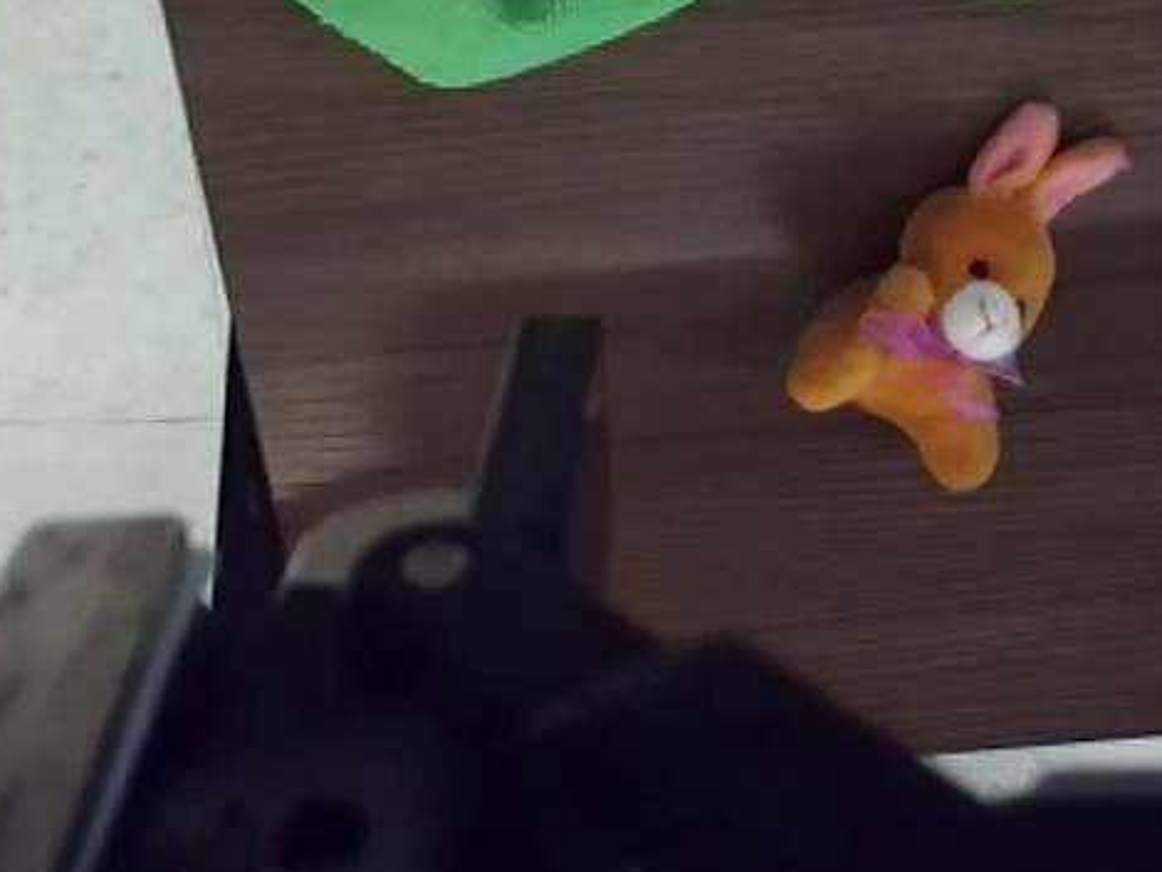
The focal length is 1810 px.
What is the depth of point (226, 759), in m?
0.11
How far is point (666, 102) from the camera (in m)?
0.41
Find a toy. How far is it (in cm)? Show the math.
Location: (913, 339)
Endpoints: (889, 422), (1051, 108)
Span in pixels = √((1051 - 889)² + (422 - 108)²) = 353 px
Actual span ≈ 7.9 cm
Depth = focal length · actual span / span in pixels = 1810 · 7.9 / 353 = 40.5 cm
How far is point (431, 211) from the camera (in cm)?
41.7
